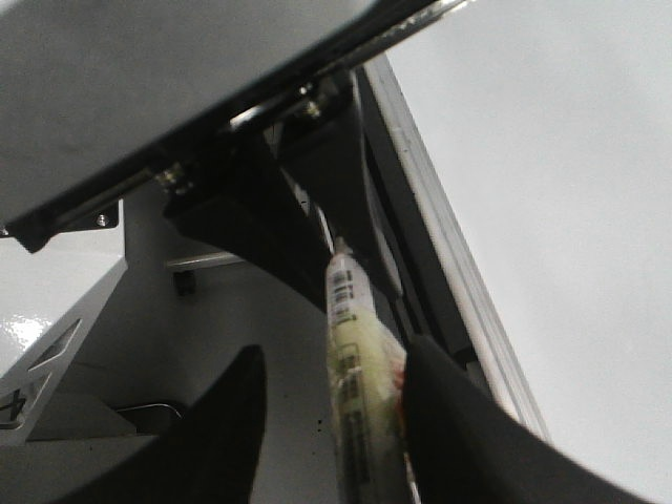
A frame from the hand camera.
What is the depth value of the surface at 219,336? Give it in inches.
around 43.4 inches
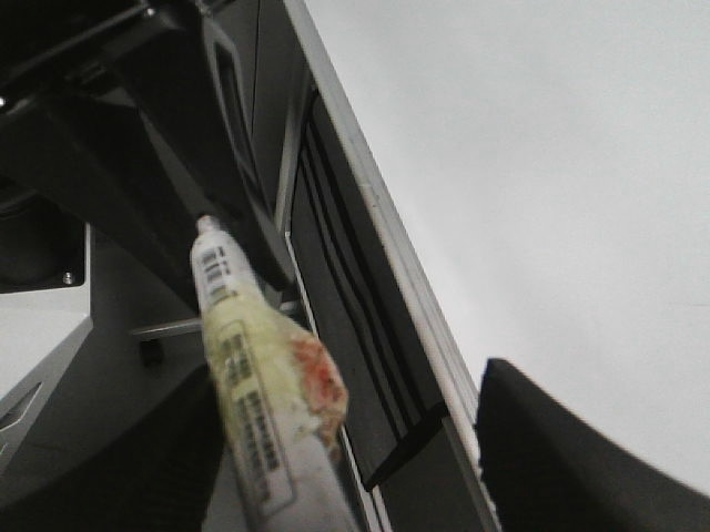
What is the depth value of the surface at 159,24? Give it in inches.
around 4.5 inches
